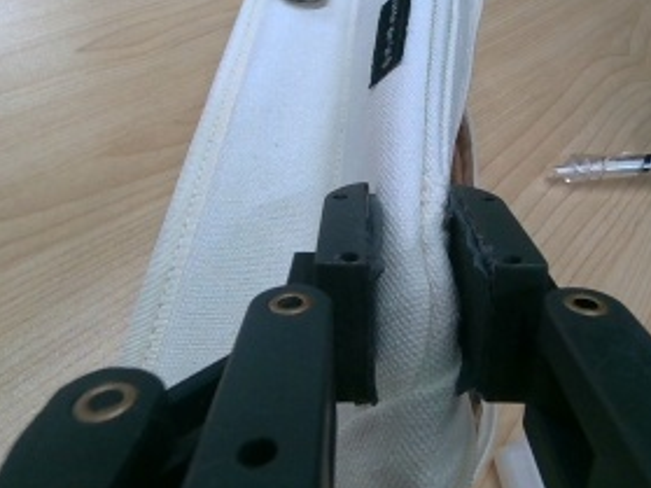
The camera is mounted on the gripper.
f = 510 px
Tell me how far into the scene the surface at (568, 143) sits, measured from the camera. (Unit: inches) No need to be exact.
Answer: 10 inches
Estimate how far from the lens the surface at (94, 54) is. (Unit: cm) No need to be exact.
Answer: 23 centimeters
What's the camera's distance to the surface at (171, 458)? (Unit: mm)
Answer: 63 millimeters
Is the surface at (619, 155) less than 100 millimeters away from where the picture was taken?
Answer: no
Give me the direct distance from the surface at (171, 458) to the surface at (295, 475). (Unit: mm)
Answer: 22 millimeters
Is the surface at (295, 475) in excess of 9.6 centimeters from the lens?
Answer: no
